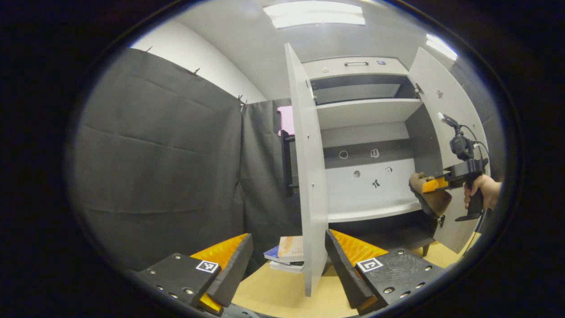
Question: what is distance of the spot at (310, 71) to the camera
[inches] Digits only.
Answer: 23.2

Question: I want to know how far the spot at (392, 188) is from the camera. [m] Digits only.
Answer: 0.545

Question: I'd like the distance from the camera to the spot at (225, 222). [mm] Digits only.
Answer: 938

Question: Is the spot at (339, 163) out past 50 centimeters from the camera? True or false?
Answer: True

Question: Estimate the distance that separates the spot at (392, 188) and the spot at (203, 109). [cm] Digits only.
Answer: 137.7

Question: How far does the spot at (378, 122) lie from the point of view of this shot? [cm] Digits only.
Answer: 62.5

